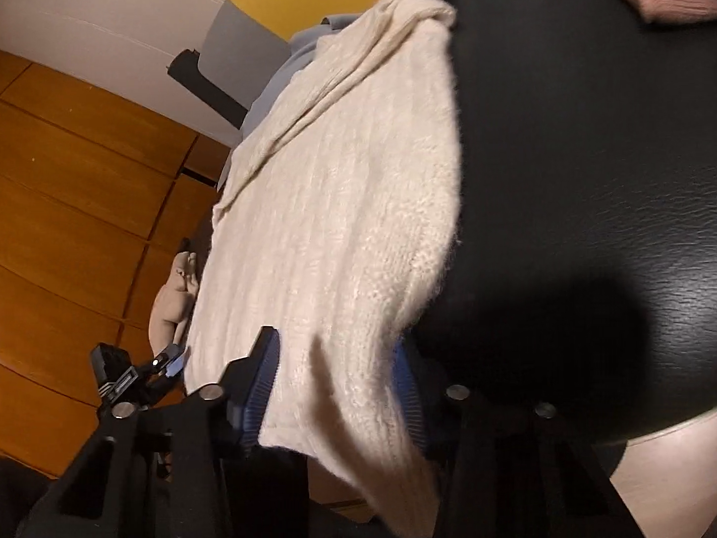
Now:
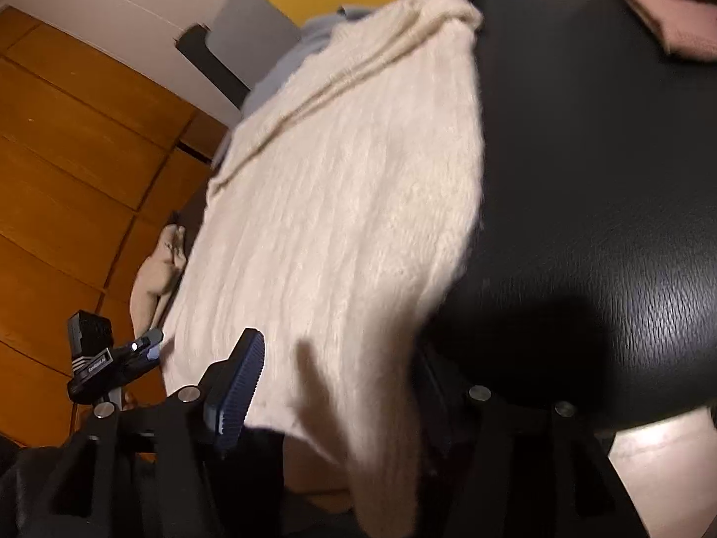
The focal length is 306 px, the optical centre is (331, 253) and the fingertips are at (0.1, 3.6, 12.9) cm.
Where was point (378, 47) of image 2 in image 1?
[356, 57]
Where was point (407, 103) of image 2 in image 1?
[386, 115]
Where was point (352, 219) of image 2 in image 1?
[340, 240]
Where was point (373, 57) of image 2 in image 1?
[352, 69]
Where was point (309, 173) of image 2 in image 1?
[300, 194]
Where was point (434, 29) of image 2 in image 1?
[409, 32]
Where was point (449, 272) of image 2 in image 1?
[425, 292]
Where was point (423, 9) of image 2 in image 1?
[395, 12]
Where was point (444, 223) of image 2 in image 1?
[420, 241]
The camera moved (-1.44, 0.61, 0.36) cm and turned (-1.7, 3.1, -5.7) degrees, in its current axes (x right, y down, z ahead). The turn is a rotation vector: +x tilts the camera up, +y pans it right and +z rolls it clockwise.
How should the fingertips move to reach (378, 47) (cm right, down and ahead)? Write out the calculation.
Same point in image 1: (356, 57)
Lens distortion: too large to triangulate
Depth by eye ≈ 23.7 cm
Right of the camera ≈ 4.4 cm
Down from the camera ≈ -19.3 cm
From the fingertips = (right, down, depth) - fingertips = (4.4, -19.3, 23.7) - (0.1, 3.6, 12.9) = (4.3, -22.9, 10.8) cm
Between the fingers? no
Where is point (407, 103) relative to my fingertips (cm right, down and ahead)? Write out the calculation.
Same point in image 1: (386, 115)
Lens distortion: too large to triangulate
Depth by eye ≈ 18.2 cm
Right of the camera ≈ 5.0 cm
Down from the camera ≈ -10.0 cm
From the fingertips = (right, down, depth) - fingertips = (5.0, -10.0, 18.2) - (0.1, 3.6, 12.9) = (4.9, -13.6, 5.3) cm
Between the fingers? no
